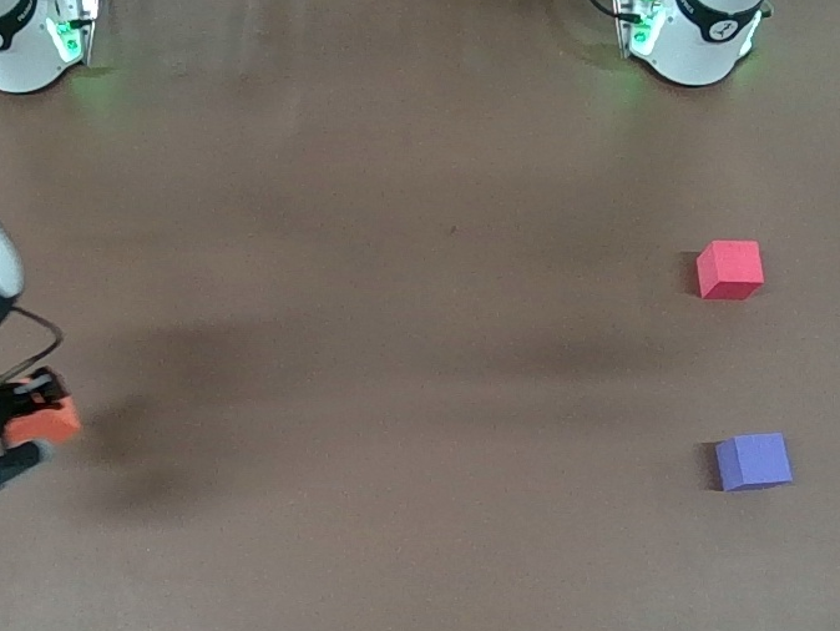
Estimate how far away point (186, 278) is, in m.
1.174
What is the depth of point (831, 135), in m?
1.242
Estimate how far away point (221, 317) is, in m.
1.157
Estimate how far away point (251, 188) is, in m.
1.227
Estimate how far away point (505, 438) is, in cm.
108.4
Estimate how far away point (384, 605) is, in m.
1.013
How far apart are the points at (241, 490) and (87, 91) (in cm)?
68.2
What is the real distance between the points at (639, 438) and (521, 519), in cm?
19.3
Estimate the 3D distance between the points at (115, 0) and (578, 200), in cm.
81.7
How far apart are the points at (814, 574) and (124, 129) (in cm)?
114.1
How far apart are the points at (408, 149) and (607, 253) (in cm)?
33.1
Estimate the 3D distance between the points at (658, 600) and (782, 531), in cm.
18.7
